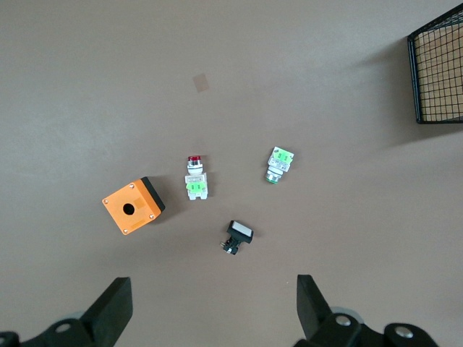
Question: Sideways, where's the orange box at column 135, row 205 compared to the fingertips? In centimeters, please.
Answer: Something like 16.5cm left.

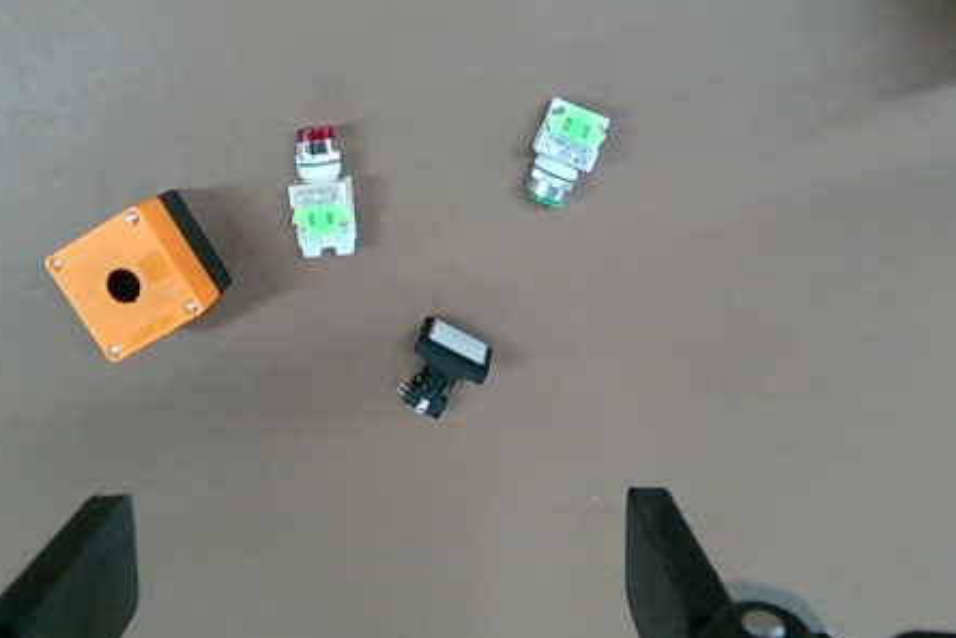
Question: Sideways, where's the orange box at column 142, row 273 compared to the fingertips? In centimeters, please.
Answer: Something like 16.9cm left.

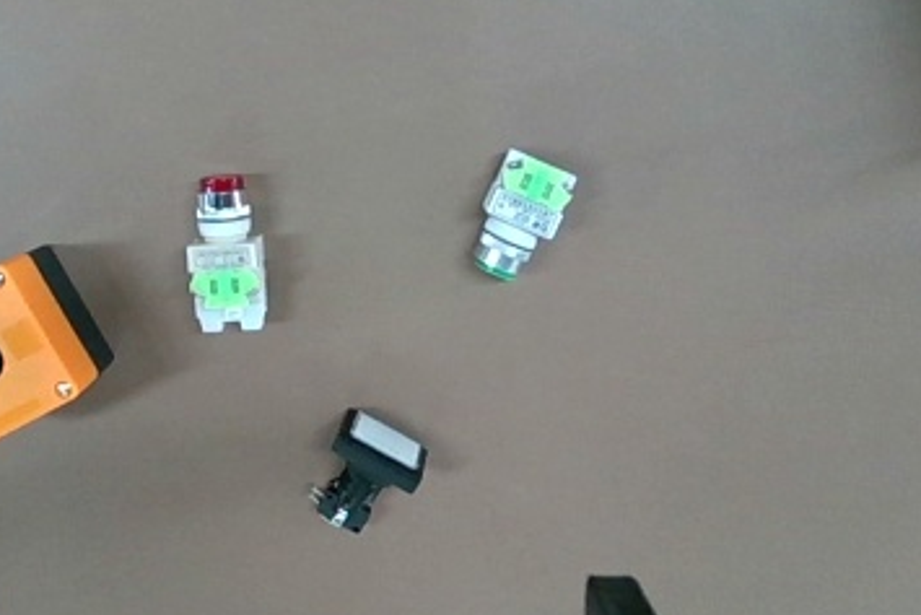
Question: Sideways, where's the orange box at column 6, row 349 compared to the fingertips? In centimeters, please.
Answer: Something like 16.6cm left.

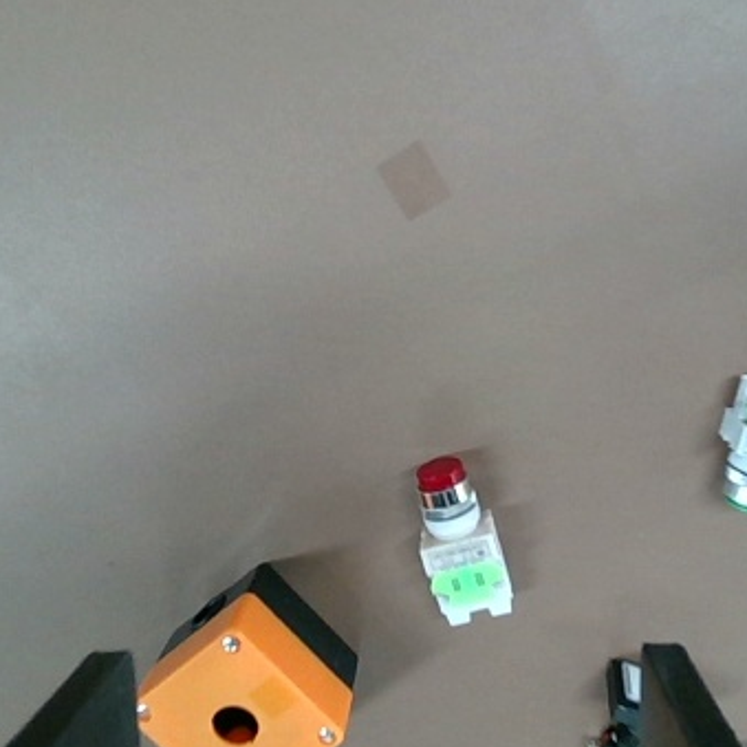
Question: Sideways, where's the red button at column 437, row 477 compared to the fingertips? In centimeters, please.
Answer: Something like 0.5cm right.

